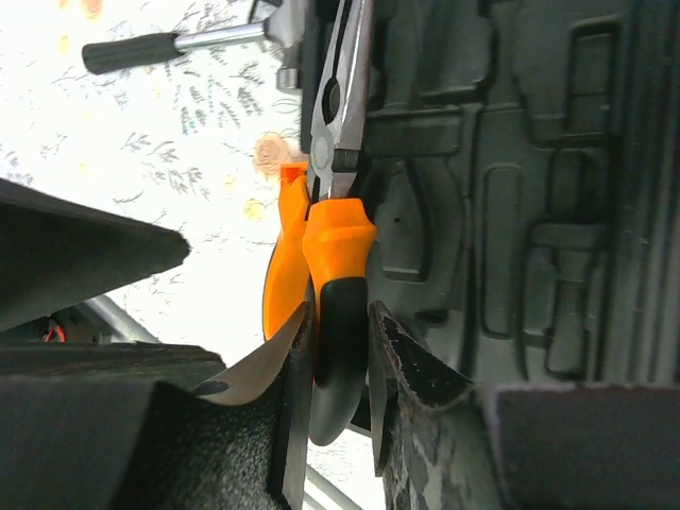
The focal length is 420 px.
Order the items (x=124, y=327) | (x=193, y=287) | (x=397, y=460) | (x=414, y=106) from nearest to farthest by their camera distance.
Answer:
(x=397, y=460) → (x=414, y=106) → (x=193, y=287) → (x=124, y=327)

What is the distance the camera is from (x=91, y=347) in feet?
0.341

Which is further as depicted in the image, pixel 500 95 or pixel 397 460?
pixel 500 95

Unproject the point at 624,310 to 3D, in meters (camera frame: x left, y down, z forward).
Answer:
(-0.105, 0.019, 0.155)

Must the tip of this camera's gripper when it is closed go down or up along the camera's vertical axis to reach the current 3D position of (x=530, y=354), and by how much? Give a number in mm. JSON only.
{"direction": "down", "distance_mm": 23}

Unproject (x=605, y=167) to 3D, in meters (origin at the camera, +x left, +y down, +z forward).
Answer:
(-0.105, -0.037, 0.165)

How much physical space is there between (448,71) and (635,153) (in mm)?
79

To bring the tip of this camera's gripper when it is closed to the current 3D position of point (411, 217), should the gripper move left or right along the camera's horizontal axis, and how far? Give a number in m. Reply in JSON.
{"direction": "right", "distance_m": 0.033}

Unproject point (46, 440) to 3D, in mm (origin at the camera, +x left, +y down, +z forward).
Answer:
(23, 14, 31)

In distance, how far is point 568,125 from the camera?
162 mm

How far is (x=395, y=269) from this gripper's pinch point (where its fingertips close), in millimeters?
65

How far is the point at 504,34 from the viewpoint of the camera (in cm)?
16.8

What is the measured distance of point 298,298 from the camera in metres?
0.175

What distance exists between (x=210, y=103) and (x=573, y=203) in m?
0.231

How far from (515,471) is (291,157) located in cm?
24.0

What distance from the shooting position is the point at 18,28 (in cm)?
38.4

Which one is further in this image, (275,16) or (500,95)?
(275,16)

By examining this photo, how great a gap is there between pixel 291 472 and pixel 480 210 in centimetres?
14.6

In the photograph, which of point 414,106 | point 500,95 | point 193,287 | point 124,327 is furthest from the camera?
point 124,327

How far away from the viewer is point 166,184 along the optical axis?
0.313 m

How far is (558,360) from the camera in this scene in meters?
0.177

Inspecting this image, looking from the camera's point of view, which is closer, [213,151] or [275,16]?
[275,16]

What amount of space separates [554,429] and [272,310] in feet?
0.501

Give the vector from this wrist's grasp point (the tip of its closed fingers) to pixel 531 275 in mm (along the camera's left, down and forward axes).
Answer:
(-80, -12, 25)

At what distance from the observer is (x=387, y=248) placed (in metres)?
0.208

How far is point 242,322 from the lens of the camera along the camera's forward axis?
0.293 metres

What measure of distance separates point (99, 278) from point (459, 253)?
154 millimetres
